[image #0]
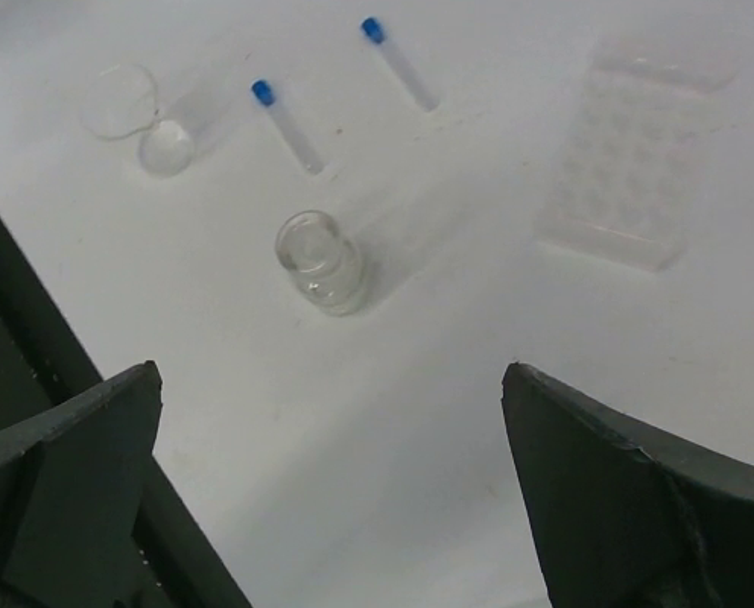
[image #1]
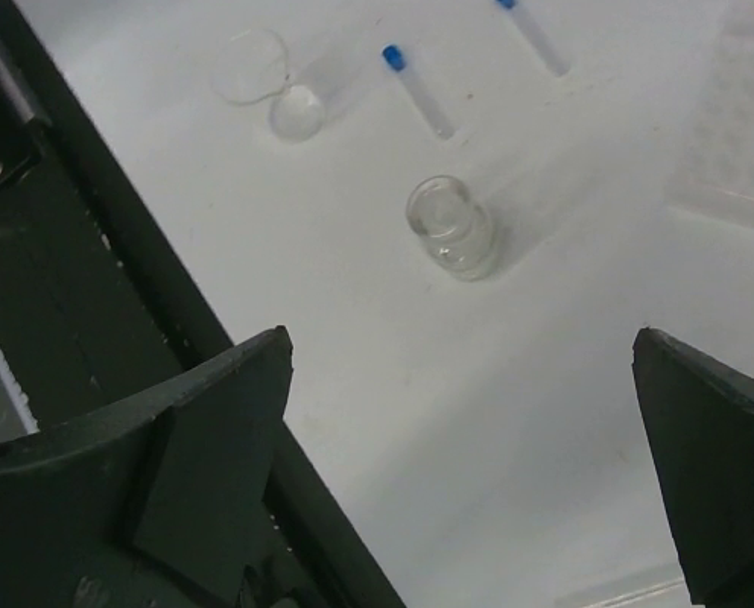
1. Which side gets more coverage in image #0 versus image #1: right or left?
right
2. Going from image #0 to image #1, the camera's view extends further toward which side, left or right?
left
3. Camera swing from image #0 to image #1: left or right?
left
